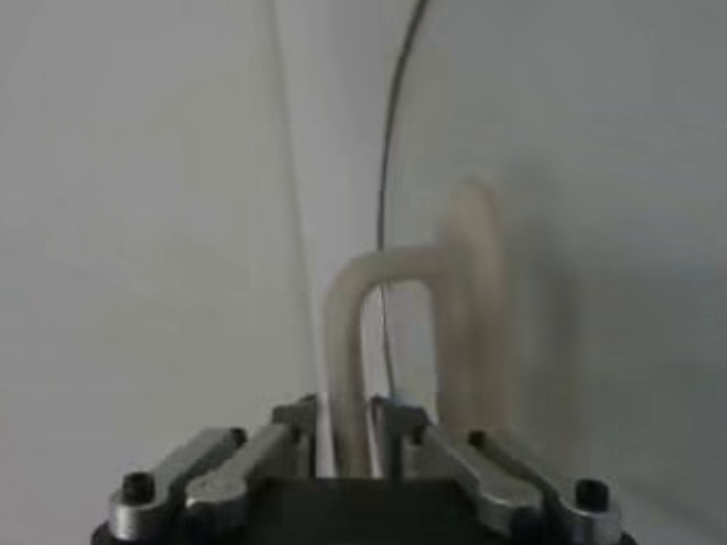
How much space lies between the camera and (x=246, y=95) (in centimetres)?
51.2

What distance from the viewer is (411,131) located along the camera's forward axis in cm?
30.6

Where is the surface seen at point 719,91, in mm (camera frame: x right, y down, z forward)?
(76, -39, 151)

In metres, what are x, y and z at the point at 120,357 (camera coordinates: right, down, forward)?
(-0.183, 0.063, 0.507)

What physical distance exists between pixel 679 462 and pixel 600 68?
103 millimetres

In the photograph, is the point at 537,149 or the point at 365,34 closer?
the point at 537,149

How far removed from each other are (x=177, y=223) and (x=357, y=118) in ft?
0.660

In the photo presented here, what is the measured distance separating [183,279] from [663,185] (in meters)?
0.404

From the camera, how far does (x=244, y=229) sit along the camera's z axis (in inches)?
20.61

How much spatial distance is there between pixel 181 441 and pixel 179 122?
0.241 metres

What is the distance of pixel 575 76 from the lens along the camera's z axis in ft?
0.639

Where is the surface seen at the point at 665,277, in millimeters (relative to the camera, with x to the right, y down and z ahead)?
(74, 1, 175)

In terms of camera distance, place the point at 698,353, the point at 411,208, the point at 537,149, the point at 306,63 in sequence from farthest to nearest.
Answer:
the point at 306,63 → the point at 411,208 → the point at 537,149 → the point at 698,353

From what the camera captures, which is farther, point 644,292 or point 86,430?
point 86,430

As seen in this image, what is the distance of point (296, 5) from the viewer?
1.473 ft

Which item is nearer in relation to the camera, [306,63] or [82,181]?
[306,63]

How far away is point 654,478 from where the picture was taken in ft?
0.621

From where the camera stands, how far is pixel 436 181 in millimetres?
288

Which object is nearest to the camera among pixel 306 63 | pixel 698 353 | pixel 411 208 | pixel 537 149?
pixel 698 353

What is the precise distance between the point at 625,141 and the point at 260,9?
394 mm

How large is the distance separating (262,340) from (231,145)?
0.497 feet

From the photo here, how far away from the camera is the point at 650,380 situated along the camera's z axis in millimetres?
185

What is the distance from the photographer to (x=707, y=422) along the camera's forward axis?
169 millimetres
